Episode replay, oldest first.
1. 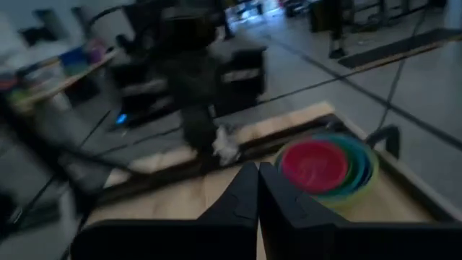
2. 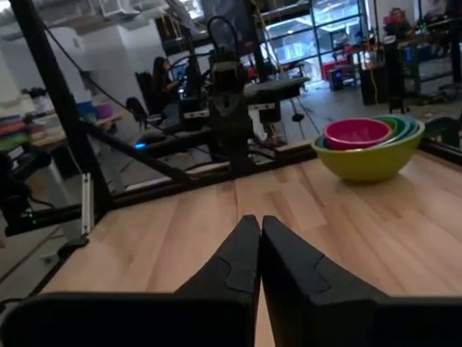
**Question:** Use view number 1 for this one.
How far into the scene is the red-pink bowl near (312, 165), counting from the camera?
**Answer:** ~45.5 centimetres

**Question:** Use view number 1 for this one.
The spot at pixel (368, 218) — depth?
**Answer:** ~41.0 centimetres

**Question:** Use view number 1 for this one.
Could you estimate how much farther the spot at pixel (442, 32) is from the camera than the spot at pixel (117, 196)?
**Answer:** ~253.0 centimetres

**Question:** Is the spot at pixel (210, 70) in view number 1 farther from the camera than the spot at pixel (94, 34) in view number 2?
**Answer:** no

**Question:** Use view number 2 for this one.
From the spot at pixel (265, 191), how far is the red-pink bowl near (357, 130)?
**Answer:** ~21.2 centimetres

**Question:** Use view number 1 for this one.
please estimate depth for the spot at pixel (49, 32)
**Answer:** ~316.6 centimetres

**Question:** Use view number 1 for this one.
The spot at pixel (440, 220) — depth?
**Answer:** ~36.7 centimetres

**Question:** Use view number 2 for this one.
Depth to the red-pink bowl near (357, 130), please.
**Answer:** ~59.5 centimetres

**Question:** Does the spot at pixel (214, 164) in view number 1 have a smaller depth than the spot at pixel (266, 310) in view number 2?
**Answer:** no

